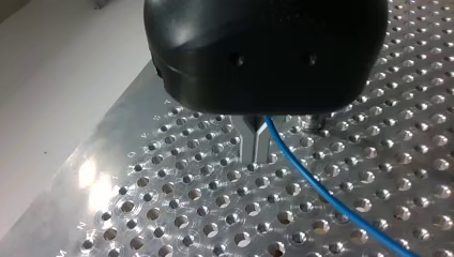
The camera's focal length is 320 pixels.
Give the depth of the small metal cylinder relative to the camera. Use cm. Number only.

23.1

